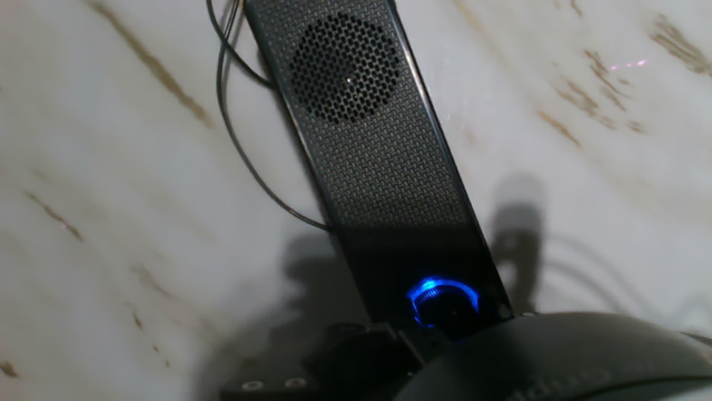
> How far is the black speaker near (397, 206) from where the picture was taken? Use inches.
approximately 8.5 inches
